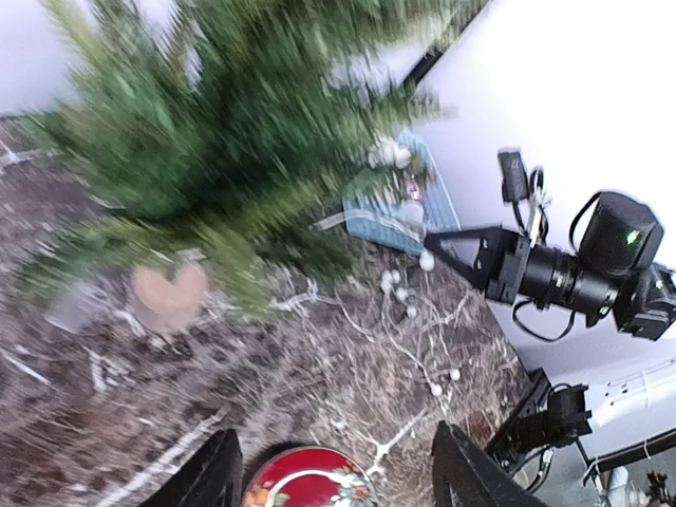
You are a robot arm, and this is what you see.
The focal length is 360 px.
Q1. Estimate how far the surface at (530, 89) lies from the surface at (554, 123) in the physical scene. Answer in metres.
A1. 0.087

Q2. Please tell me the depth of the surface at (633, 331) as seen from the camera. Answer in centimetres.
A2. 26.1

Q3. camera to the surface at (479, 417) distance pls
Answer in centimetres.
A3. 51.0

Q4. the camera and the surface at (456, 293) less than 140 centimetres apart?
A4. yes

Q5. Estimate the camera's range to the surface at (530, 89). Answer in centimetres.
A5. 61.8

